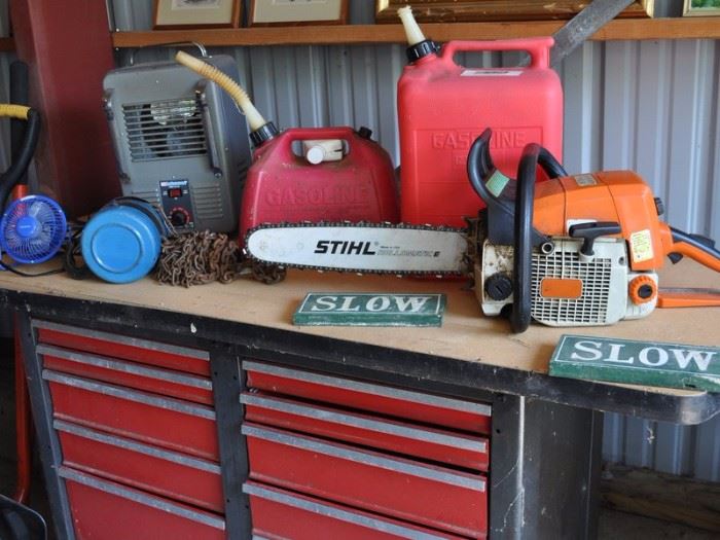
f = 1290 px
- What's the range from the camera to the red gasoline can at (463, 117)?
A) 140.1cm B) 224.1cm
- B
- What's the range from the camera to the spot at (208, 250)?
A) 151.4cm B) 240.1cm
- B
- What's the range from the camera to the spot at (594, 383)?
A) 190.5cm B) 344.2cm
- A
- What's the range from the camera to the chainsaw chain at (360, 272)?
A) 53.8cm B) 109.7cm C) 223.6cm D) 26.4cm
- C
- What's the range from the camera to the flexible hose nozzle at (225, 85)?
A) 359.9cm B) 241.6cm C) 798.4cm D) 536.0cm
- B
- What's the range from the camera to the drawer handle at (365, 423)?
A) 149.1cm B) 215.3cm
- B
